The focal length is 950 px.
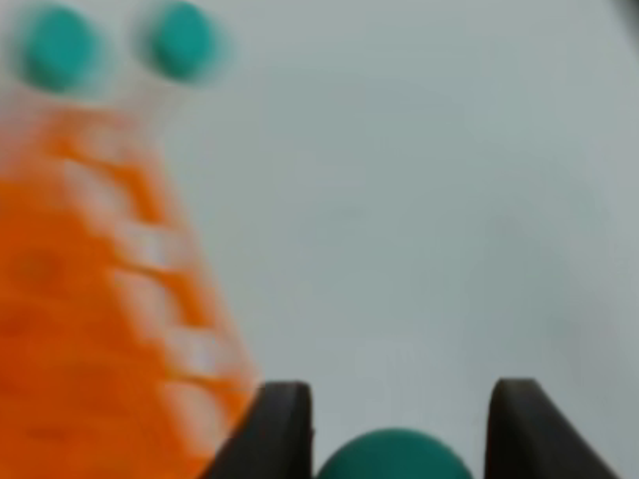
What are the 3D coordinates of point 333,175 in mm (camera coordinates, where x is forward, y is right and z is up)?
(431, 6, 29)

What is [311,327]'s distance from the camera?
1.285 ft

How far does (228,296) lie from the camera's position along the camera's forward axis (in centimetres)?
37.7

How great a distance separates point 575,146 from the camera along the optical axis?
0.536 metres

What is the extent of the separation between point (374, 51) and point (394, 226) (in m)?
0.099

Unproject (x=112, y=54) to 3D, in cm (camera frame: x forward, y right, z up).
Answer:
(38.2, -8.2, 7.3)

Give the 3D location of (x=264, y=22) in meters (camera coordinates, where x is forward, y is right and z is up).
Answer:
(0.445, -0.026, 0.101)

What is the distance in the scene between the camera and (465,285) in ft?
1.462

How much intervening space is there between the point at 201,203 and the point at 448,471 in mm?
291

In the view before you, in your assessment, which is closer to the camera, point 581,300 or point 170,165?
point 170,165

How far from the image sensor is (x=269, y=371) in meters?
0.373

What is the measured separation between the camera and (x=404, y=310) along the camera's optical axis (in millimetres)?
420

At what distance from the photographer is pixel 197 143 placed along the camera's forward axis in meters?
0.398

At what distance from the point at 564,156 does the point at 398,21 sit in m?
0.121

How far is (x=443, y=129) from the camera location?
484 millimetres

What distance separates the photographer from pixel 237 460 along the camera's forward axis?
10.0 cm

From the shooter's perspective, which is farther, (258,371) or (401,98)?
(401,98)

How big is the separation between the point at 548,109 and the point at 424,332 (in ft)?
0.606

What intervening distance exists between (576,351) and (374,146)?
5.59 inches

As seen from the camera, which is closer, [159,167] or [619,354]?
[159,167]

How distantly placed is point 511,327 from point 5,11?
0.846ft
